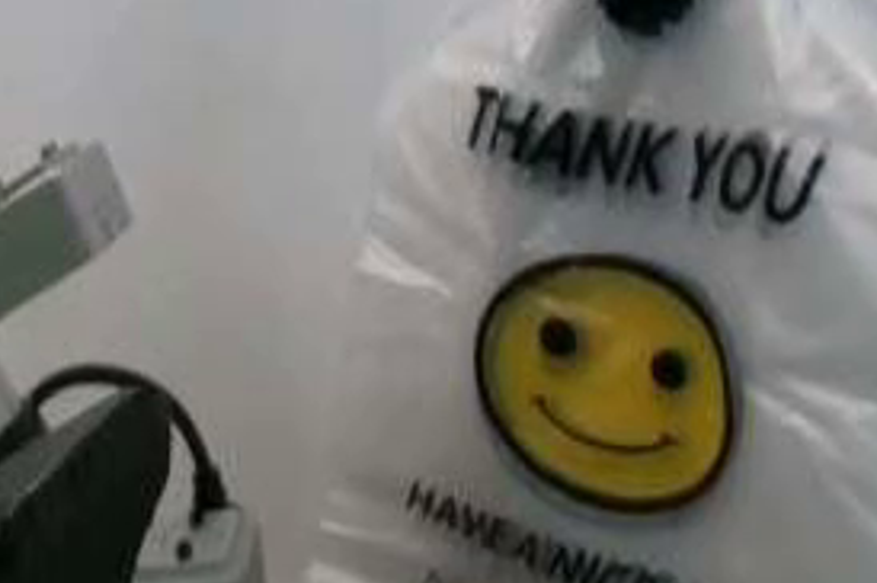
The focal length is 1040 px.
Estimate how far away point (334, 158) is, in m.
0.604
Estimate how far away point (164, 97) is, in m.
0.683
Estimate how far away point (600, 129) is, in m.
0.487
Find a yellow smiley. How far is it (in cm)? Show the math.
Pixel: (603, 360)
Endpoints: (478, 384), (731, 384)
Span in pixels = 731 - 478 = 253 px
Real span ~ 12.4 cm
Depth = focal length * real span / span in pixels = 1040 * 12.4 / 253 = 51.0 cm
